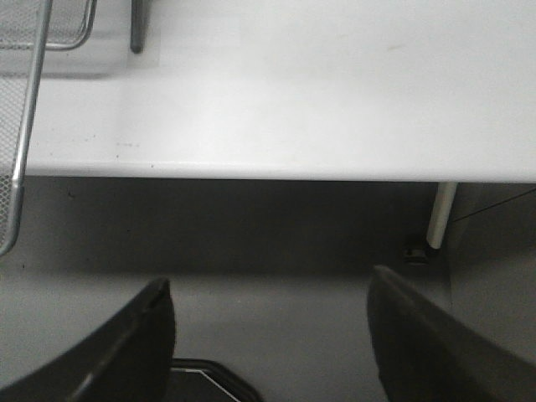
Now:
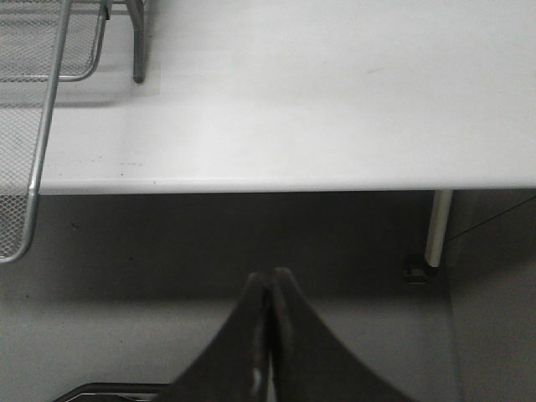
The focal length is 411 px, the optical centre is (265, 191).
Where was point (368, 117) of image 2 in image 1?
[388, 100]
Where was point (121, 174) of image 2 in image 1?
[117, 155]
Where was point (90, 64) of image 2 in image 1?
[82, 31]
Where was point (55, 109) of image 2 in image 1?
[43, 81]
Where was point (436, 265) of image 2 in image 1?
[438, 246]
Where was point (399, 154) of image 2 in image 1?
[420, 142]
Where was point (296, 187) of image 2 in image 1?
[306, 175]
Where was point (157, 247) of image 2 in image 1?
[154, 220]
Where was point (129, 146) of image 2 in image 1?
[125, 124]
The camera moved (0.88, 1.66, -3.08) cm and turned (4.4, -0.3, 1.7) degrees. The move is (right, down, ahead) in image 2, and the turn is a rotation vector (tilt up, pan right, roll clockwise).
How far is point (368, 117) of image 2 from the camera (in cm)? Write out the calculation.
Same point in image 1: (388, 100)
Lens distortion: small
With the camera's turn undone = (388, 100) rotated by (-4.4, 0.3, -1.7) degrees = (386, 129)
Shift in x = 386 − 368 = 18 px
Pixels from centre = 386 − 265 = 121 px
Depth = (focal length × move right − pixels from centre × move ahead) / shift = (411 × 0.88 − 121 × (-3.08)) / 18 = (361.68 − (-372.68)) / 18 = 734.36 / 18 = 40.8 cm
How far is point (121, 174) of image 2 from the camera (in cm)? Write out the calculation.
Same point in image 1: (117, 155)
Lens distortion: small
With the camera's turn undone = (117, 155) rotated by (-4.4, 0.3, -1.7) degrees = (119, 191)
Shift in y = 191 − 174 = 17 px
Pixels from centre = 191 − 191 = 0 px
Depth = (focal length × move down − pixels from centre × move ahead) / shift = (411 × 1.66 − 0 × (-3.08)) / 17 = (682.26 − 0) / 17 = 682.26 / 17 = 40.1 cm
